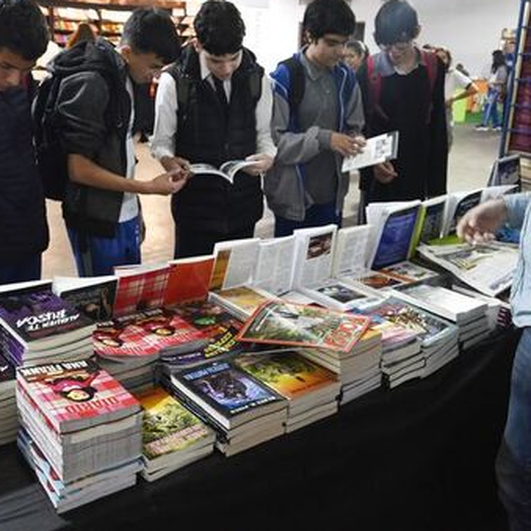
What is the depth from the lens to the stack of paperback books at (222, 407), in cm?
131.6
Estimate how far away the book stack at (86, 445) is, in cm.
111.9
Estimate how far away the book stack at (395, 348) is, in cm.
161.4
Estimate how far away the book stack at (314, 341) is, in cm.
150.2
